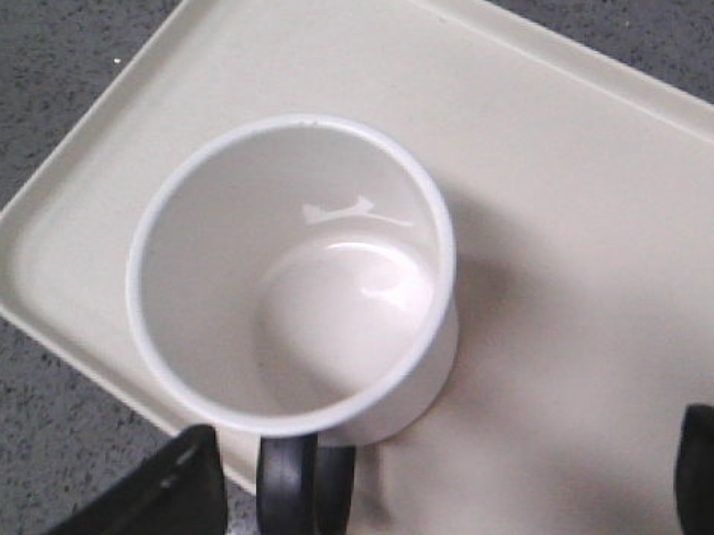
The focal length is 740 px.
**Is the mug at (292, 256) within a radius of 30 centimetres around the gripper fingertips?**
yep

